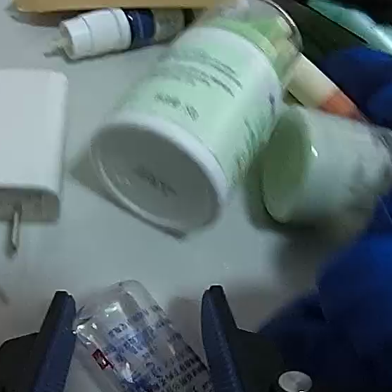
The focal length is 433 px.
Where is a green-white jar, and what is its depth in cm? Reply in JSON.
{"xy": [191, 127], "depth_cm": 11.6}
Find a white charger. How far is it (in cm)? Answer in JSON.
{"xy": [9, 148], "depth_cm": 13.2}
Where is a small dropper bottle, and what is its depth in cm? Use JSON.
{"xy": [114, 28], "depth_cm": 19.1}
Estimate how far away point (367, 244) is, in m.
0.076
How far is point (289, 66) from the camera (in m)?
0.162
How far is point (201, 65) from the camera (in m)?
0.130
